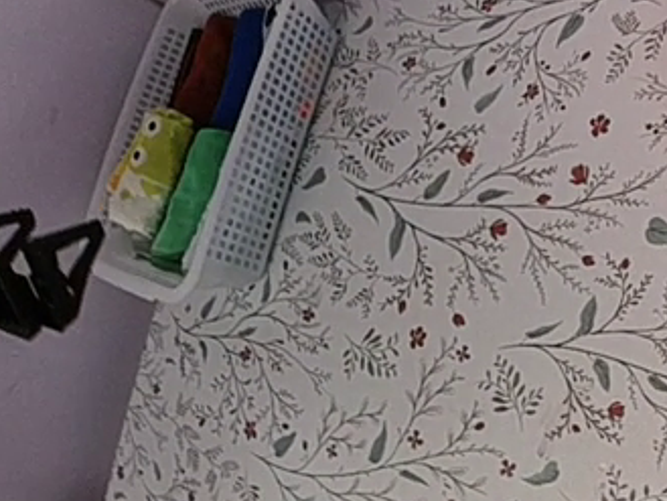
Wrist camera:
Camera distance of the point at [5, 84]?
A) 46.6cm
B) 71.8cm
B) 71.8cm

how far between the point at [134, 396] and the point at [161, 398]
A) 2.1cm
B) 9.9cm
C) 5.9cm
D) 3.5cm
C) 5.9cm

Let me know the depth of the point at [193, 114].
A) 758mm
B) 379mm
A) 758mm

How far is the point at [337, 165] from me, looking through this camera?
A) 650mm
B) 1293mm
A) 650mm

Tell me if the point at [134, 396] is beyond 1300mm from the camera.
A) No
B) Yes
A) No

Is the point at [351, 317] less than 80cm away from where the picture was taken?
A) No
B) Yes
B) Yes

